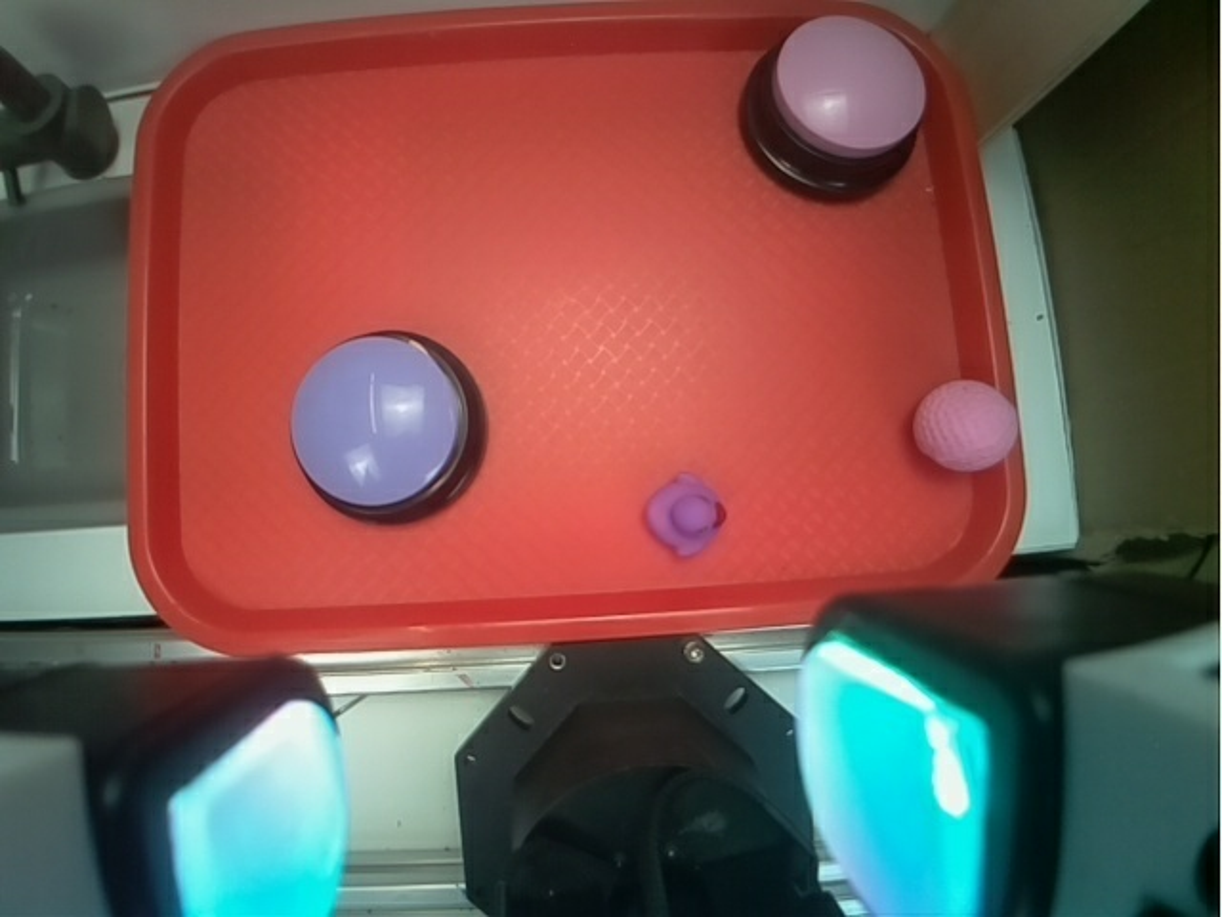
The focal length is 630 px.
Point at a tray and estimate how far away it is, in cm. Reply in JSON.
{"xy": [571, 249], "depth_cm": 29.6}
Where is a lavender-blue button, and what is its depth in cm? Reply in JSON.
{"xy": [379, 419], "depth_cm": 24.9}
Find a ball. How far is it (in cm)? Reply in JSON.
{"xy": [967, 423], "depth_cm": 25.6}
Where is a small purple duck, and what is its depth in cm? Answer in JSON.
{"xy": [684, 512], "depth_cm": 26.4}
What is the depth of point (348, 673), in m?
0.281
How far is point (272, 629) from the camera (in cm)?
27.3
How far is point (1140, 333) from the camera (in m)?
0.256
